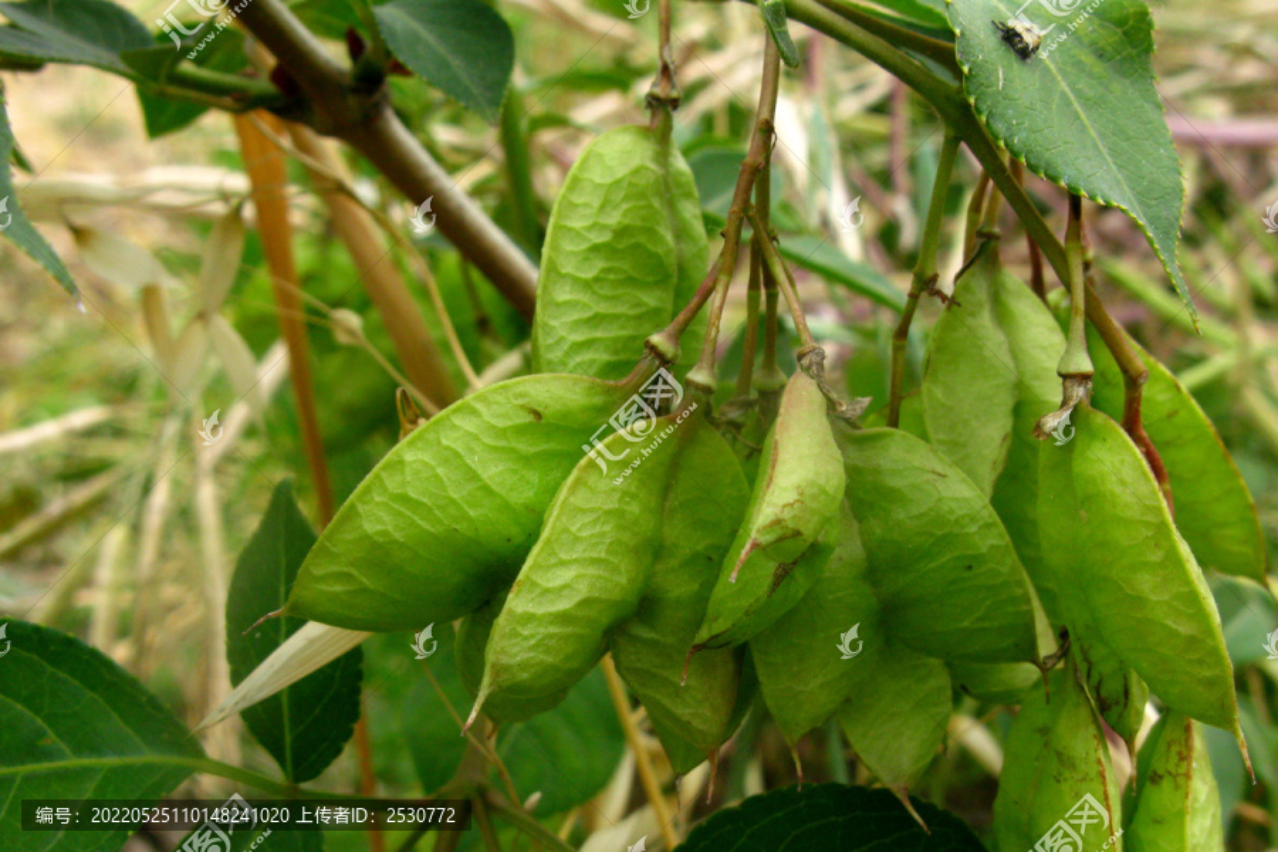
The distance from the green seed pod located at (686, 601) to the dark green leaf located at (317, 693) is 42mm.
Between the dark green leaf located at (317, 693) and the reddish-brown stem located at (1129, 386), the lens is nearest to the reddish-brown stem.
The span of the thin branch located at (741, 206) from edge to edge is 1mm.
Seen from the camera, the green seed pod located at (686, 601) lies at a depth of 95mm.
